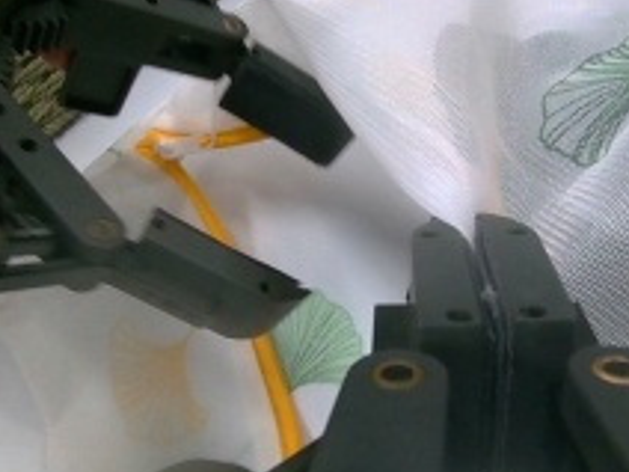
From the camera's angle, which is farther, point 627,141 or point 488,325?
point 627,141

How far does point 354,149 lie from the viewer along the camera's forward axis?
24.0cm

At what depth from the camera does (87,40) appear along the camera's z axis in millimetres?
176

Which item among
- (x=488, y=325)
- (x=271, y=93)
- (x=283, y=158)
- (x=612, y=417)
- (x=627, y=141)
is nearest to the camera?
(x=612, y=417)

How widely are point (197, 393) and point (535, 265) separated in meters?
0.160

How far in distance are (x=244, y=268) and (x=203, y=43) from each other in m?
0.072

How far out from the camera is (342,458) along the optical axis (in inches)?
2.27

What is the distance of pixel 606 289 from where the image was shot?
14.1cm

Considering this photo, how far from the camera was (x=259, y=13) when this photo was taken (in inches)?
8.61

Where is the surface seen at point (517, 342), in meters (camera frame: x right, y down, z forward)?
(0.025, 0.013, 0.075)

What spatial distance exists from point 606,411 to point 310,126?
158 millimetres

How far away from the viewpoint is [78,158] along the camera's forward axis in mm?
318

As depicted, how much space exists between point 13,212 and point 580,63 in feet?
0.481

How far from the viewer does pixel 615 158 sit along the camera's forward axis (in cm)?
15.4

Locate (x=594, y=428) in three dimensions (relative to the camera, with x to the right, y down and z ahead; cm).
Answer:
(2.7, 1.9, 5.9)

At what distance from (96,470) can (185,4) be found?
15.4 cm

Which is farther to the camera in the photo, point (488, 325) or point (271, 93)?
point (271, 93)

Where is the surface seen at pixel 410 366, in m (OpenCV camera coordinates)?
(0.011, 0.014, 0.070)

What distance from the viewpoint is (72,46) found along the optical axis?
0.578 feet

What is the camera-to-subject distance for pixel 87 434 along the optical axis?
23.8cm

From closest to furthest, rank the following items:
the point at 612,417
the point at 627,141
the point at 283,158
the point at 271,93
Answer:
the point at 612,417, the point at 627,141, the point at 271,93, the point at 283,158

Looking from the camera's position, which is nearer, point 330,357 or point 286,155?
point 330,357

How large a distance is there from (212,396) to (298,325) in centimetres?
3.6
